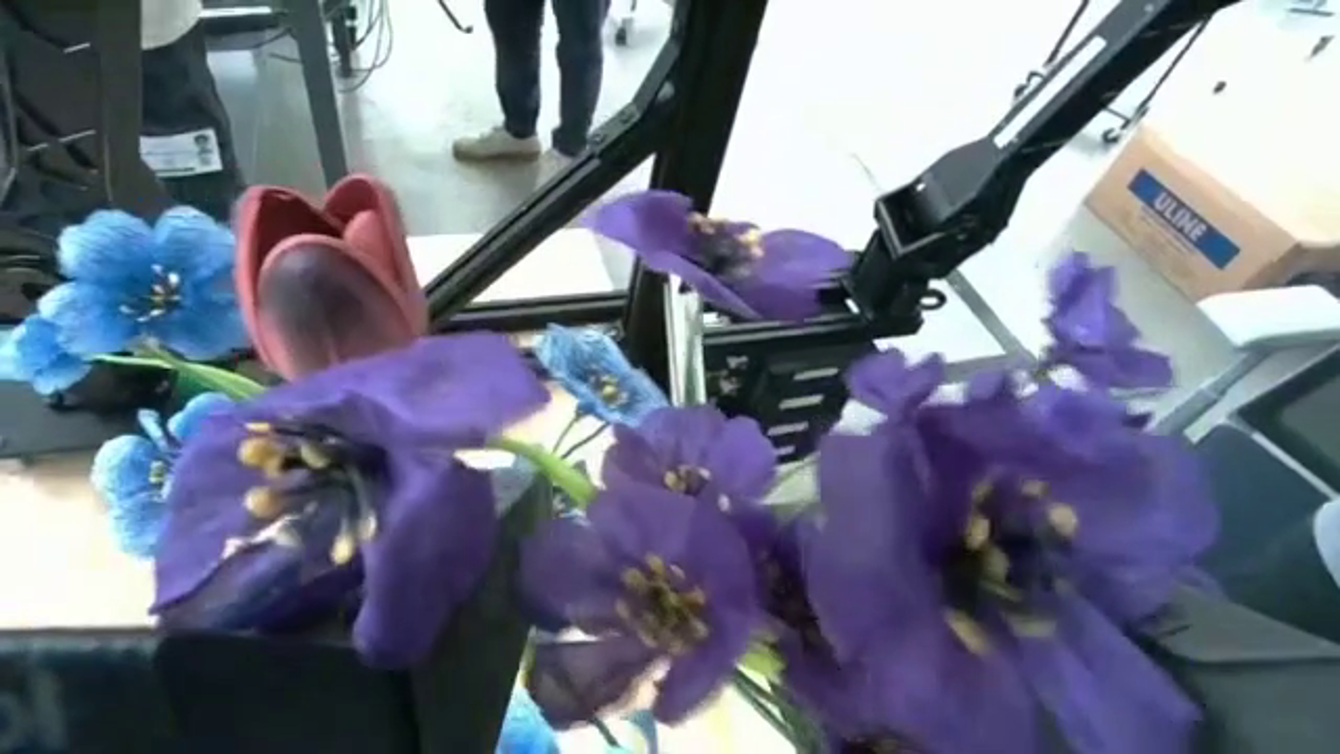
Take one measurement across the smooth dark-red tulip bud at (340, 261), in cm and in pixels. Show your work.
Real size ≈ 3.1 cm
Opposite edges: (240, 291), (406, 243)
Apparent size = √((406 − 240)² + (291 − 243)²) = 173 px
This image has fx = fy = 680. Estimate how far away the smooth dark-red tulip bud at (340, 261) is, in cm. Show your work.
Distance from the camera = focal length × real size / apparent size = 680 × 3.1 / 173 = 12.2 cm
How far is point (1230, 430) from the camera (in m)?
1.20
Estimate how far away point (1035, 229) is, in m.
2.55
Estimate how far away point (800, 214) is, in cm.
225.4
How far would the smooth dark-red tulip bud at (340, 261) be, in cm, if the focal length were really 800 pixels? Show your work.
Distance from the camera = focal length × real size / apparent size = 800 × 3.1 / 173 = 14.3 cm
